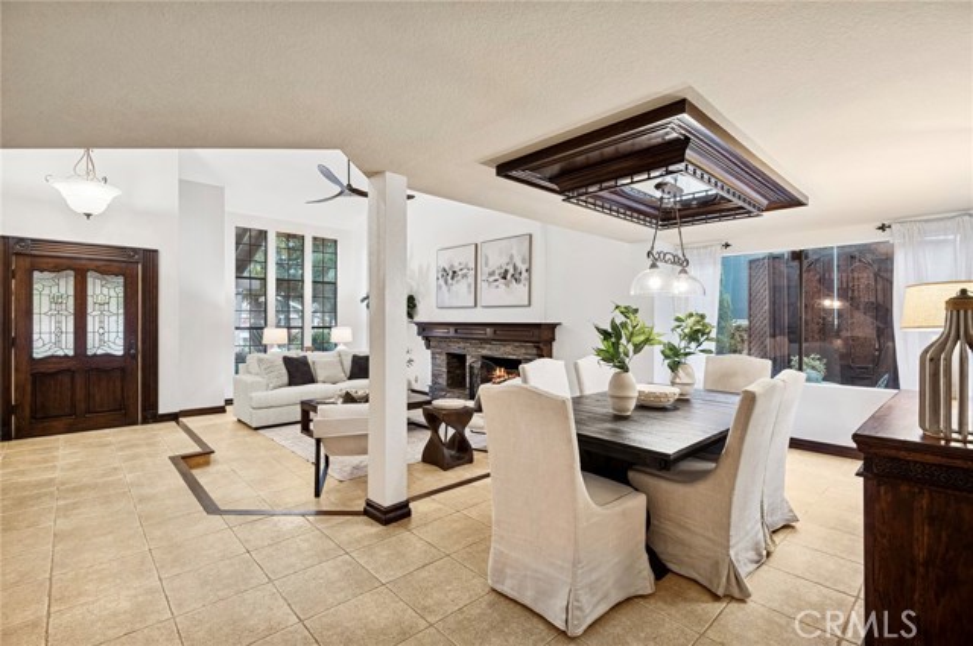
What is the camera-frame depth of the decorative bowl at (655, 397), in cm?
316.7
